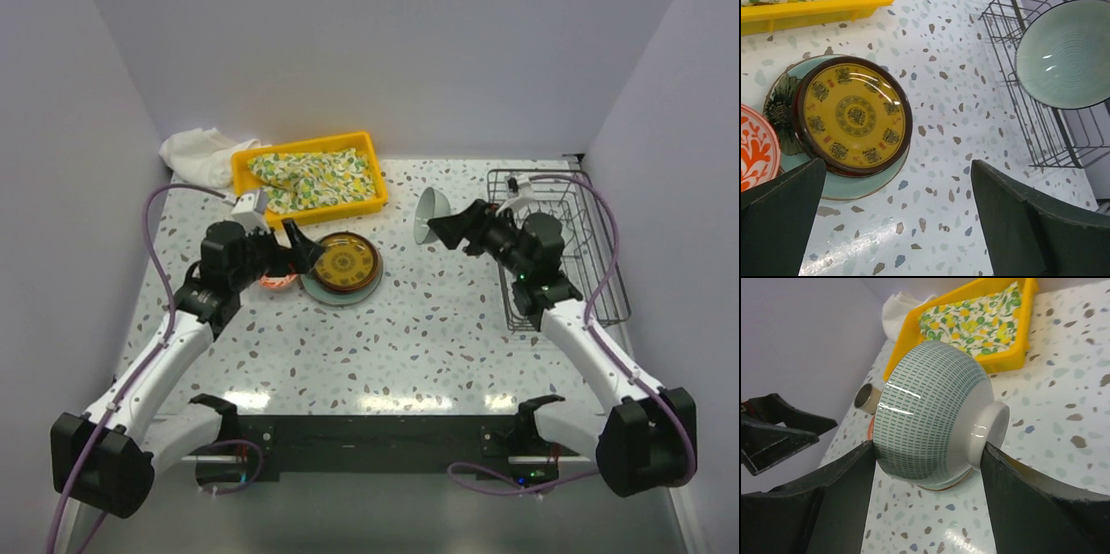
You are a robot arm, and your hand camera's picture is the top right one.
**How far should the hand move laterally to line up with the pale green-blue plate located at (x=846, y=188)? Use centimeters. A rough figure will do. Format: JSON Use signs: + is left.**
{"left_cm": 7}

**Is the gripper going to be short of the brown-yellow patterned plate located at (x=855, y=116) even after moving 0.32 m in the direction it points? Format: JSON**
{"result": false}

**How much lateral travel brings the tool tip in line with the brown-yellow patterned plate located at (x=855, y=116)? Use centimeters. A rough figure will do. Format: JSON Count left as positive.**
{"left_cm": 6}

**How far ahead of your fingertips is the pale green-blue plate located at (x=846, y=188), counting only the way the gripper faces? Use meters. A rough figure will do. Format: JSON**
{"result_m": 0.07}

